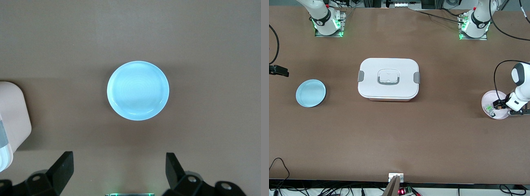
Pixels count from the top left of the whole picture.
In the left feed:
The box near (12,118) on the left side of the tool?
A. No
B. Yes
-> B.
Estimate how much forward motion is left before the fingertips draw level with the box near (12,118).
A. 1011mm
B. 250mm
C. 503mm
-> B.
